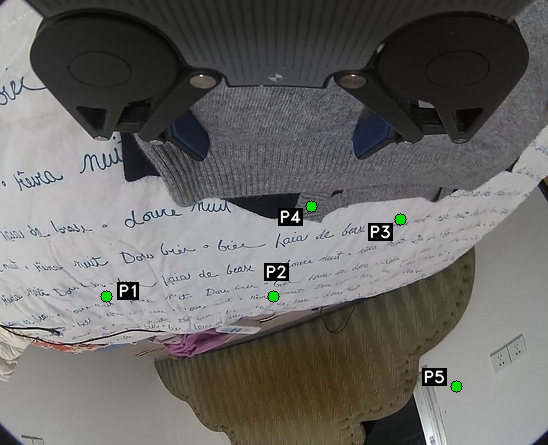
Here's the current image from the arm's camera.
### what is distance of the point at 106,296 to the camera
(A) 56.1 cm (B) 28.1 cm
(B)

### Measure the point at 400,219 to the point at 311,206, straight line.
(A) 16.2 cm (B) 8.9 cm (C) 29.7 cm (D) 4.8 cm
(A)

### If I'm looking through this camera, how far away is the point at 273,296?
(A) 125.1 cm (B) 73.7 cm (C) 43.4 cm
(C)

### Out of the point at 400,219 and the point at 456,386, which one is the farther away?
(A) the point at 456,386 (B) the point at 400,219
(A)

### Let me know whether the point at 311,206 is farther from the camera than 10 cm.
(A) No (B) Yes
(B)

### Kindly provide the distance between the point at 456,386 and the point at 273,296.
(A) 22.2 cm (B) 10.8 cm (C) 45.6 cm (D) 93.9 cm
(D)

